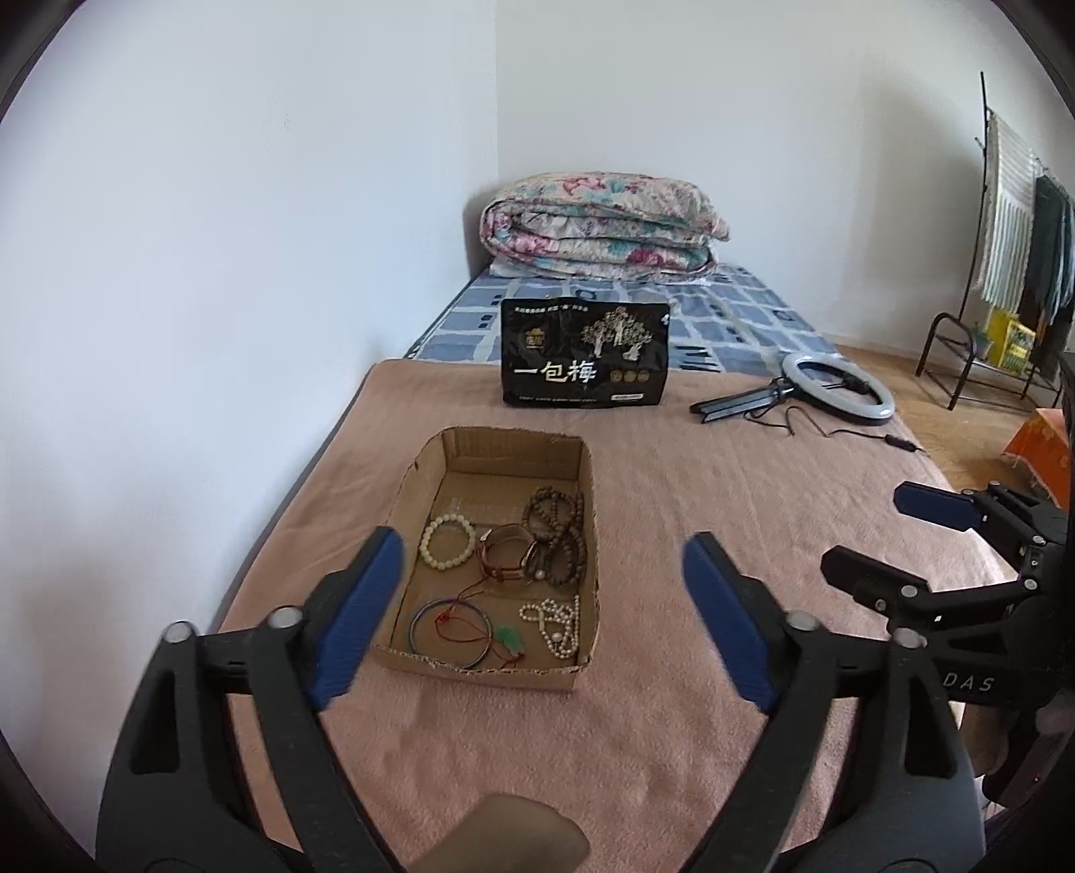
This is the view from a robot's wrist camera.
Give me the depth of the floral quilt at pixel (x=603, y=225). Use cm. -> 109.5 centimetres
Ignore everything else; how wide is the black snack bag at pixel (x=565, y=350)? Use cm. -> 14.8 centimetres
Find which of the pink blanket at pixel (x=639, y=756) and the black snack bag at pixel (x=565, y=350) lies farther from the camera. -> the black snack bag
